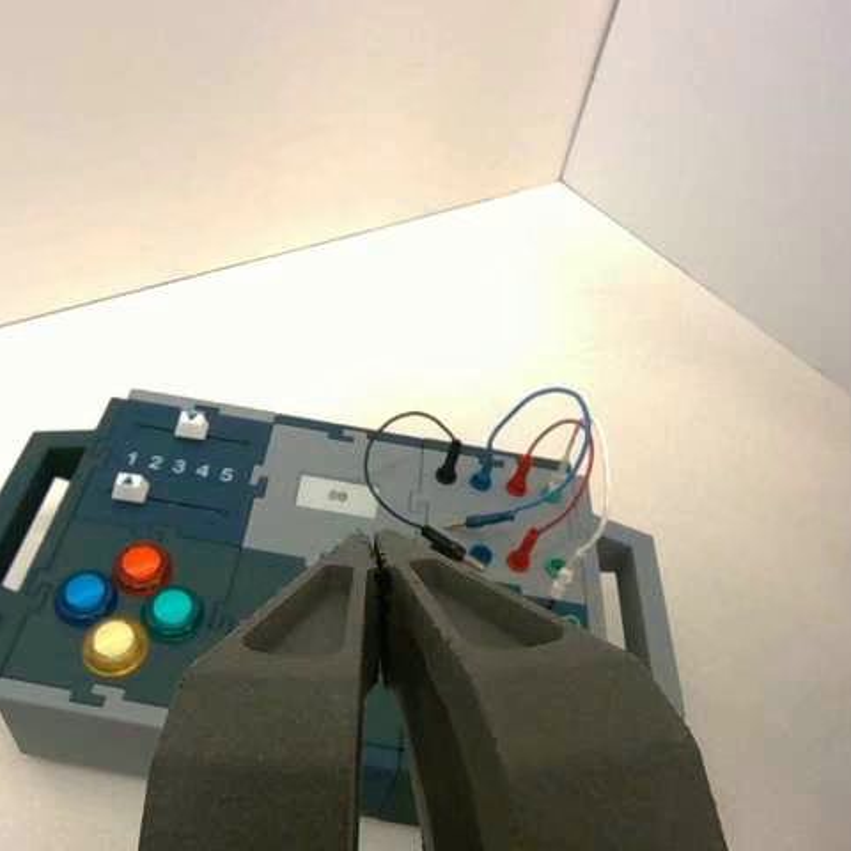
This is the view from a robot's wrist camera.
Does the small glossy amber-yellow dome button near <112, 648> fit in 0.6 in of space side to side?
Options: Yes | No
No
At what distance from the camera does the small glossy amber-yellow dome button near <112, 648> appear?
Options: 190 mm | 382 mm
382 mm
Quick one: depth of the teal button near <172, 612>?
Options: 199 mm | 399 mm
399 mm
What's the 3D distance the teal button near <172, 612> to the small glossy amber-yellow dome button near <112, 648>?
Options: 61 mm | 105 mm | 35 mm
35 mm
